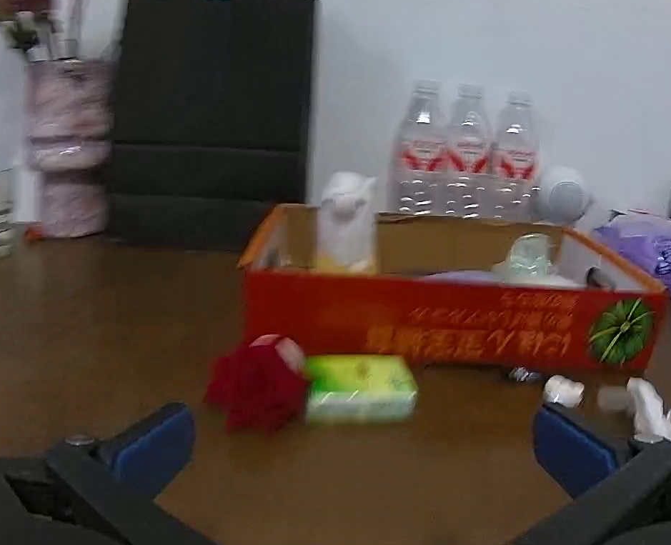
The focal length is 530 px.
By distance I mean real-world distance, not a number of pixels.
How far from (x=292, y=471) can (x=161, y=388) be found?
0.384 ft

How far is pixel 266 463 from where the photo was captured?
268 millimetres

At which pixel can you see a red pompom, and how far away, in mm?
(256, 386), 294 mm

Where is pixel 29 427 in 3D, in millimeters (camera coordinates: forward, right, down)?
(271, -184, 91)

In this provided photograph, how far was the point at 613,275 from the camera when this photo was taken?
0.45 meters

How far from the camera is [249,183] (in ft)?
2.01

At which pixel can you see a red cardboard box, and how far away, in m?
(439,322), 0.360 m

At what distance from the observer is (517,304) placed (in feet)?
1.16

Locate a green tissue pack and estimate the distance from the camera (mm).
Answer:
(361, 388), 310 mm

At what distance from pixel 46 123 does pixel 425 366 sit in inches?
21.41

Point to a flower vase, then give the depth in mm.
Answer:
(71,148), 603 mm

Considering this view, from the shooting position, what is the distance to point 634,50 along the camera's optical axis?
0.64 metres

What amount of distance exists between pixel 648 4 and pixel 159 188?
2.407 feet

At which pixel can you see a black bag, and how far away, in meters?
[214,111], 0.591 meters

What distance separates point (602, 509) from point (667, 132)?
80.1 cm

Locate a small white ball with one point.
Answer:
[562, 390]

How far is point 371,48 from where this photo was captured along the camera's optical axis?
2.182 feet

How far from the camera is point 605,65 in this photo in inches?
25.64

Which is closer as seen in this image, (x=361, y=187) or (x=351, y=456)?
(x=351, y=456)

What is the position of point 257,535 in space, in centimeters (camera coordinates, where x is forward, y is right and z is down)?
(21.8, -3.6, 11.8)

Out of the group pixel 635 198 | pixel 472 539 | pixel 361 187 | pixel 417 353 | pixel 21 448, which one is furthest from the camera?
pixel 635 198

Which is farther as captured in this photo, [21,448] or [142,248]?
[142,248]

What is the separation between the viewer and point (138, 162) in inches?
24.07
